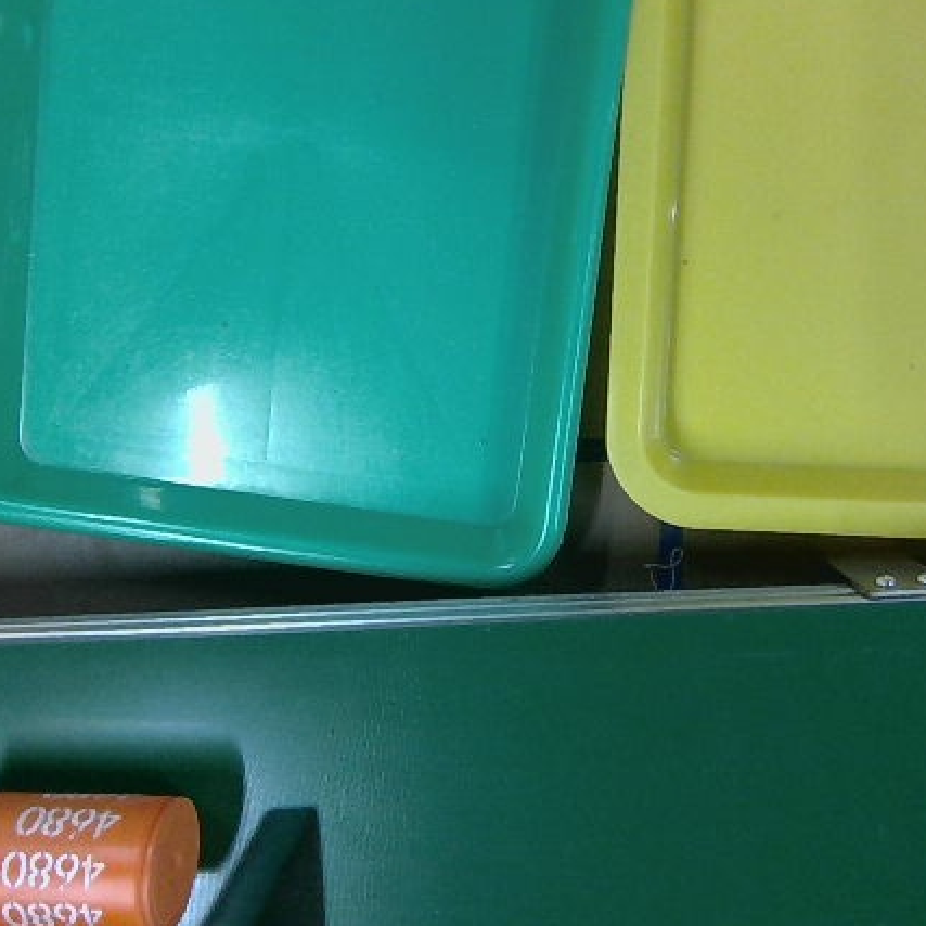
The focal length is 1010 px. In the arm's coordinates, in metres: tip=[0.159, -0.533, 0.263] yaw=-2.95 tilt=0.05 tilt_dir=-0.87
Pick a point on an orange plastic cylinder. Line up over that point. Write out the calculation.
Orange plastic cylinder: pixel (29, 862)
Spot straight below the gripper: (593, 554)
Gap right in the image ≈ -0.192 m
Gap up in the image ≈ -0.084 m
Image right, in the arm's axes = (cos(yaw), sin(yaw)) = (cos(-2.95), sin(-2.95)) = (-0.982, -0.190)
Image up, in the arm's axes = (-sin(yaw), cos(yaw)) = (0.190, -0.982)
Move = gap right × image right + gap up × image up = -0.192 × (-0.982, -0.190) + (-0.084) × (0.190, -0.982) = (0.173, 0.119) m
Goal = tip + move = (0.159, -0.533) + (0.173, 0.119) = (0.332, -0.414) m
Distance to move = √(0.173² + 0.119²) = 0.210 m
Lined up before moving (within 0.02 m)? 0.210 ≥ 0.02, so no
